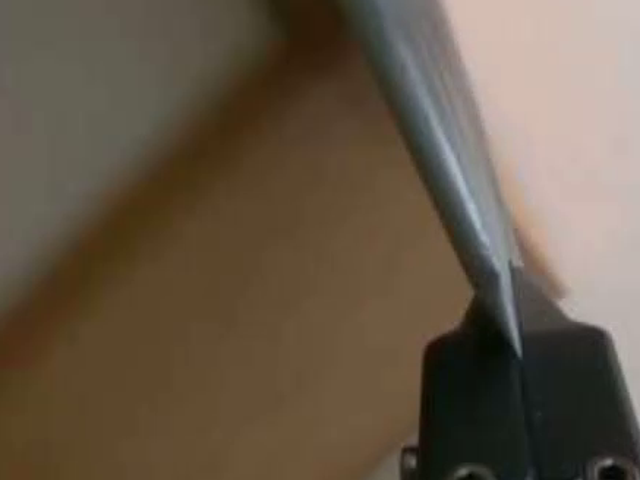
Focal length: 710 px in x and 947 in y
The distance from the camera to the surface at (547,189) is 42.5 cm.
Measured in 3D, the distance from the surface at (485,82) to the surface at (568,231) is 9.2 cm.
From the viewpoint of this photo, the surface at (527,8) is 44.5 cm away.
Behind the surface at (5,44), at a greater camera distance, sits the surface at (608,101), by 24.5 cm.
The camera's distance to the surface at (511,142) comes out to 43.8 cm.
